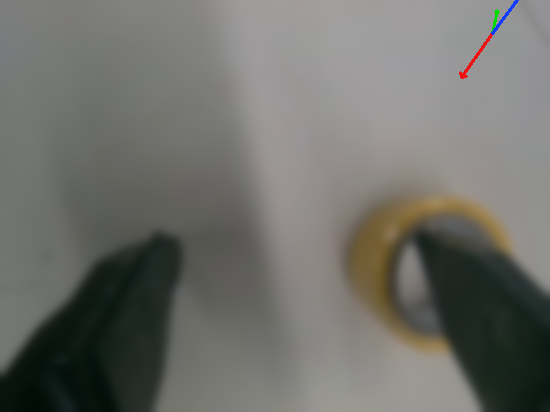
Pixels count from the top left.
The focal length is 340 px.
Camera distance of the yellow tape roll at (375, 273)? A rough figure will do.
4 inches.
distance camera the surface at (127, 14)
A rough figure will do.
3 inches.
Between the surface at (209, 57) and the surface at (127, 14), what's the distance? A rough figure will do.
1 inch.
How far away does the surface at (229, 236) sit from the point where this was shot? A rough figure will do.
4 inches.
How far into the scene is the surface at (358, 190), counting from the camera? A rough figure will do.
4 inches.
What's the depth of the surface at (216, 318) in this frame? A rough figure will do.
4 inches.
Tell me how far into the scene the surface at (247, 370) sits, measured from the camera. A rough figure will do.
4 inches.
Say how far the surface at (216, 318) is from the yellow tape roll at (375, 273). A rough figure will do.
2 inches.
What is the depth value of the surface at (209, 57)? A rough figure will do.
4 inches.
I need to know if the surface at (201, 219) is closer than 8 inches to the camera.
Yes.
